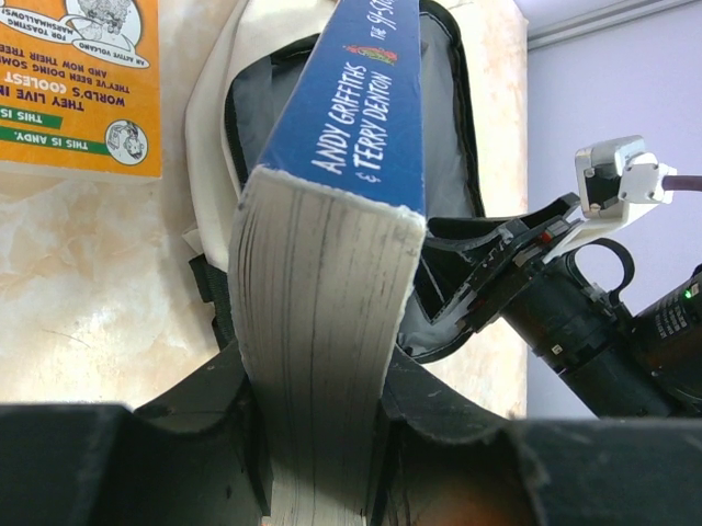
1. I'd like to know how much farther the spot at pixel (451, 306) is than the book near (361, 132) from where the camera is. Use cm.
The distance from the camera to the spot at pixel (451, 306) exceeds that to the book near (361, 132) by 25.6 cm.
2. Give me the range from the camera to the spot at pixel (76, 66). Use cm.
From the lens, the spot at pixel (76, 66) is about 21.3 cm away.
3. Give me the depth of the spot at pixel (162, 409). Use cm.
From the viewpoint of this photo, the spot at pixel (162, 409) is 7.1 cm away.
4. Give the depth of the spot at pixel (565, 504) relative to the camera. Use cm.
By my estimate, the spot at pixel (565, 504) is 3.0 cm from the camera.
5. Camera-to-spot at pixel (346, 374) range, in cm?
The camera is separated from the spot at pixel (346, 374) by 7.7 cm.
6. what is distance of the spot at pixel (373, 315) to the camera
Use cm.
Looking through the camera, the spot at pixel (373, 315) is about 7.1 cm away.
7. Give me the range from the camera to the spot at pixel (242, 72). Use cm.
The estimated depth of the spot at pixel (242, 72) from the camera is 28.0 cm.
